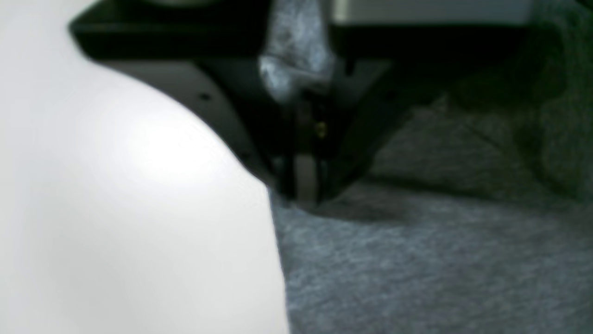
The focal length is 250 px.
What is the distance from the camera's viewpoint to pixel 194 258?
0.423 ft

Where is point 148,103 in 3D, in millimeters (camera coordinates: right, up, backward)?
(-84, 36, -143)

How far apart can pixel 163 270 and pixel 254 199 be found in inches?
2.37

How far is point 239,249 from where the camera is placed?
0.125 meters

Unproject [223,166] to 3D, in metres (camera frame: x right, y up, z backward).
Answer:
(-0.039, 0.001, -0.133)

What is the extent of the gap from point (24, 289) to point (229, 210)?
14.1 centimetres

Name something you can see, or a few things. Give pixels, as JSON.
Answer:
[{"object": "T-shirt", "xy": [417, 260]}]

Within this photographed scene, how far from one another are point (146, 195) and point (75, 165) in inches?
1.98

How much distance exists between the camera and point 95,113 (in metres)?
0.148

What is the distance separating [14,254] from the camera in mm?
148

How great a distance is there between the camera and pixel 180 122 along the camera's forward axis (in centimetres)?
13.9

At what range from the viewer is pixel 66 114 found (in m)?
0.152

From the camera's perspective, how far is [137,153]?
0.141 metres

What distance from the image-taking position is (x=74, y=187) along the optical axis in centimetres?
14.5

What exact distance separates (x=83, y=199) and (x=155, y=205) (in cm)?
4.5
